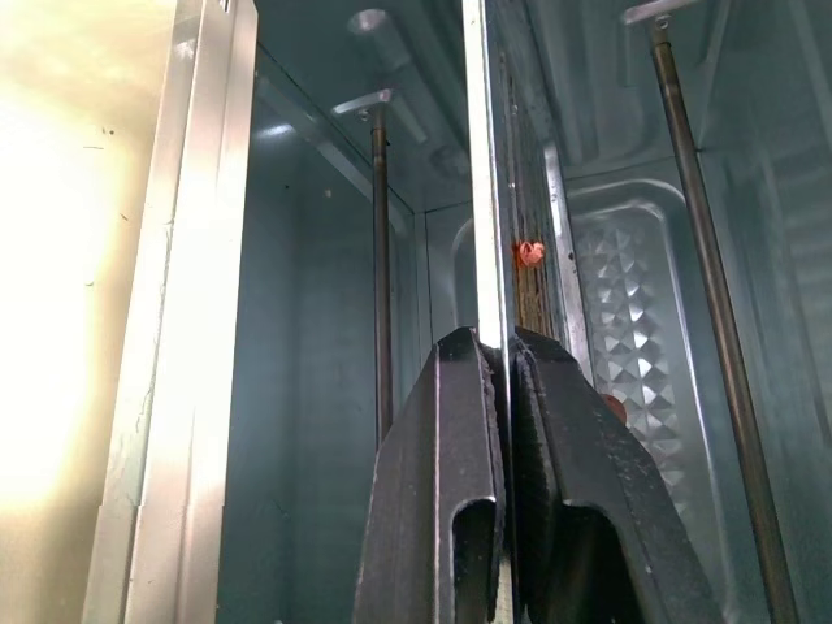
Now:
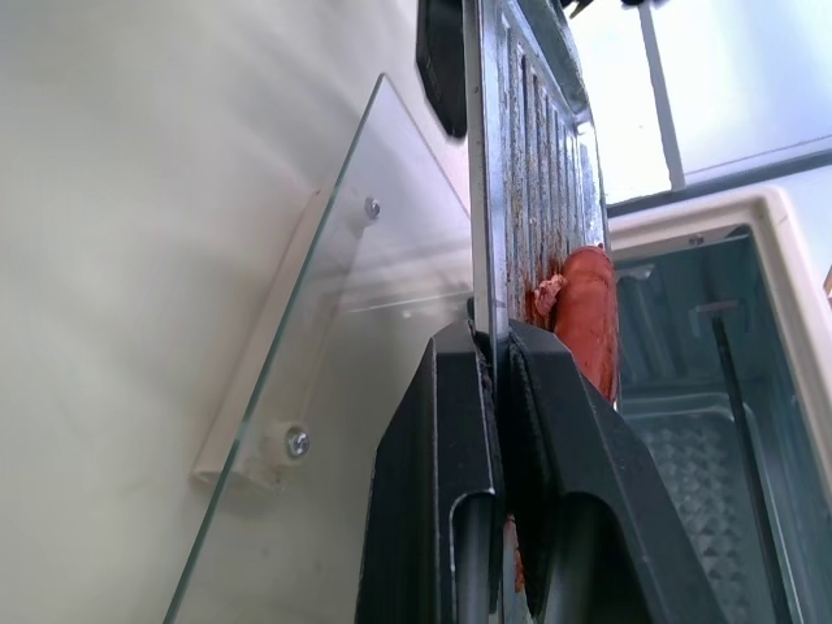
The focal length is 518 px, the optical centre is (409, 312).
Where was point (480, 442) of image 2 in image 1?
on the gripper
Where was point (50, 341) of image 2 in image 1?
out of view
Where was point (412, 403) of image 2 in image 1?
on the gripper
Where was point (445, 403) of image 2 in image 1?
on the gripper
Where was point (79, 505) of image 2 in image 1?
out of view
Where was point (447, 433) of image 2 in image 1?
on the gripper
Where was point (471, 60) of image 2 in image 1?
moved
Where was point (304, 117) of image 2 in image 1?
out of view
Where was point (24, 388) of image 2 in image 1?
out of view
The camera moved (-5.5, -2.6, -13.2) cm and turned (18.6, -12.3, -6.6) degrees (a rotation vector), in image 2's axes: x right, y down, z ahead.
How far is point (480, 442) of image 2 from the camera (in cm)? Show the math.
Match in image 1: it moves with the camera, so can't triangulate
Depth by eye: about 6.2 cm
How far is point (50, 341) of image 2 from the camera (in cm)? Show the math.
Match in image 1: out of view, so can't triangulate
Depth by eye: about 13.7 cm
